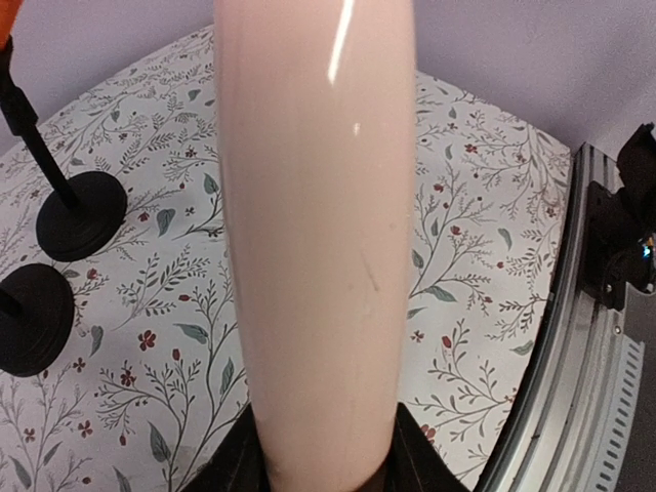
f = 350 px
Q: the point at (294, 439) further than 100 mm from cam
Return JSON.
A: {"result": false}
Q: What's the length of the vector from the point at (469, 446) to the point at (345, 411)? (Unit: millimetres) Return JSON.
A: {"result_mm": 229}
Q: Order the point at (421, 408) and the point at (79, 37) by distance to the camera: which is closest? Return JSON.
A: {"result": "point at (421, 408)"}
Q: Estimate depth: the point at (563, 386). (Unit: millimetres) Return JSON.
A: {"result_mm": 242}
